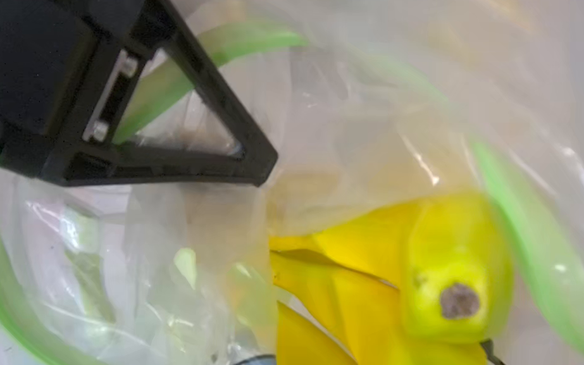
depth reading for the point at 210,82 - 17.3 centimetres
the point at 20,106 / the point at 19,158 distance - 2.1 centimetres
the point at 20,106 depth value - 12.5 centimetres
the point at 11,59 camera distance - 12.2 centimetres
the point at 92,106 camera distance - 14.3 centimetres
the point at 92,106 → the point at 11,59 length - 2.3 centimetres
the point at 91,19 depth estimate - 12.8 centimetres
